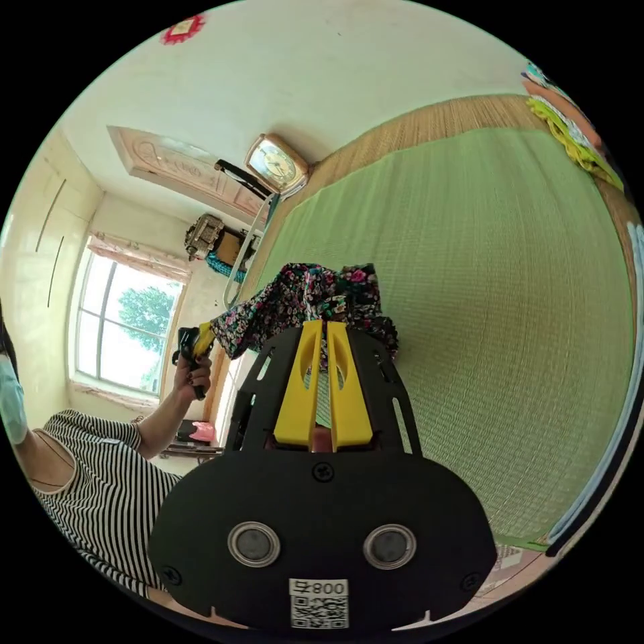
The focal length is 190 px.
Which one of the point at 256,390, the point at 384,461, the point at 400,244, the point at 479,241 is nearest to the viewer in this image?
the point at 384,461

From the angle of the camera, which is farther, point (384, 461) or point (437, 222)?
point (437, 222)

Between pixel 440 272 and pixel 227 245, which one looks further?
pixel 227 245

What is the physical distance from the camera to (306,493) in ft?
0.130

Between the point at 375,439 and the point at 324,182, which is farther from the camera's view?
the point at 324,182

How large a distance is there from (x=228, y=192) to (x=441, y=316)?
74.52 inches

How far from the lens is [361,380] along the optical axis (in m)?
0.080

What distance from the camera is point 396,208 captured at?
1.042 feet

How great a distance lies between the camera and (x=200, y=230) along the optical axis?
1.632 m

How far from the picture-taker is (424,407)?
205mm

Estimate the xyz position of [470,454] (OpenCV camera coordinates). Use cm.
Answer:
(16.3, 13.9, 14.4)

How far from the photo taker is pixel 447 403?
186 mm

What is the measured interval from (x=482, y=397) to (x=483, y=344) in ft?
0.196

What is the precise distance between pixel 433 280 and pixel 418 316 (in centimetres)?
5.8

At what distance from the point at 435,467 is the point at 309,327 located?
91mm

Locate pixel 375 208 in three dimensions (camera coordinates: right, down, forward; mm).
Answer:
(114, -266, 363)

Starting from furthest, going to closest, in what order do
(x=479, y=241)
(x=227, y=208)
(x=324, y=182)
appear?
(x=227, y=208) > (x=324, y=182) > (x=479, y=241)

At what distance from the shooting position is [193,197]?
131.5 centimetres

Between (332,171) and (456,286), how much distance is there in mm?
672

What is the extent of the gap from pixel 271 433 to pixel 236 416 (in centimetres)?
1.6

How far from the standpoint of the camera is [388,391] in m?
0.075

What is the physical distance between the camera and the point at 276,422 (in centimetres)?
6.4

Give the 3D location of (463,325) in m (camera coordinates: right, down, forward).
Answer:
(0.170, -0.005, 0.195)
